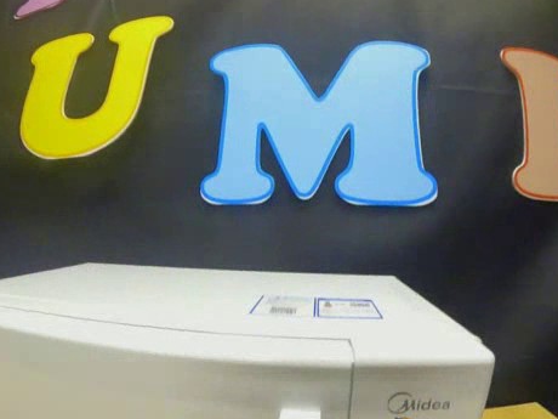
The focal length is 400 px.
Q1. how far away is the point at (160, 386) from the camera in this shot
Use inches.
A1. about 6.4 inches

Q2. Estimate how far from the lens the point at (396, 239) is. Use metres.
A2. about 0.503 metres

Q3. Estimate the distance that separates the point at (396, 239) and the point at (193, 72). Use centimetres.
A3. about 41.9 centimetres

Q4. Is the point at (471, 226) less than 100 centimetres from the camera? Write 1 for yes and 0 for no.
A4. 1

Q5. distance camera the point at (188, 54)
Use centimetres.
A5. about 59.3 centimetres

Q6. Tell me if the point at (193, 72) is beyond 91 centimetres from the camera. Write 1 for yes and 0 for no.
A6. 0

